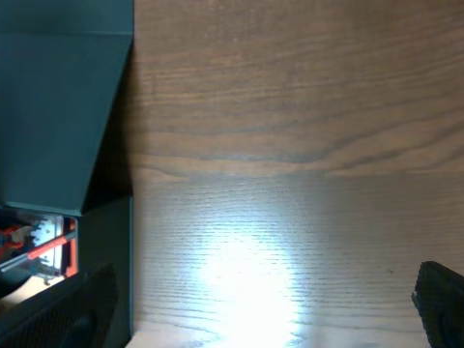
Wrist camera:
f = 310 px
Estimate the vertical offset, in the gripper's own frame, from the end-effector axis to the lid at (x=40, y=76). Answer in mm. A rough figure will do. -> You'd move 30 millimeters up.
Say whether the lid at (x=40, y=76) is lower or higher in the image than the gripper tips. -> In the image, the lid at (x=40, y=76) appears higher than the gripper tips.
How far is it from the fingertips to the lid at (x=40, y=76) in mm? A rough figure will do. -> Something like 328 millimeters.
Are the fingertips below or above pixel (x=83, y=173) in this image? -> The fingertips appear below pixel (x=83, y=173) in the image.
